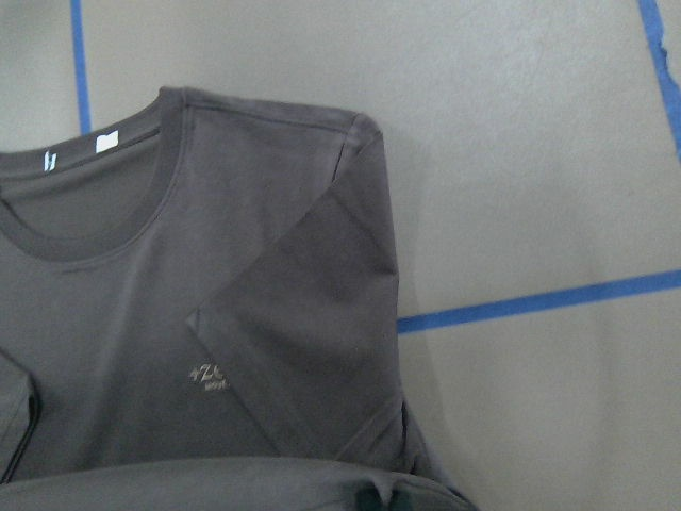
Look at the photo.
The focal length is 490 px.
Out of the point at 650,263 and the point at 276,299, which one is the farther away?

The point at 276,299.

Out of the point at 413,379 and the point at 68,79, which one is the farther away?

The point at 68,79.

From where this photo was taken, how far away is the point at 318,450? Give it in inches.

12.2 inches.

Estimate the distance that separates the point at 650,263 and the point at 435,417. Give it in inches.

6.0 inches.

Please report the distance between the lens and the point at 416,319. Give it in inches.

12.1 inches.

distance camera the point at 435,417
Give it in inches.

11.8 inches.

Between the point at 416,319 and the point at 318,450, what's the distance? Give it in inches.

4.0 inches.

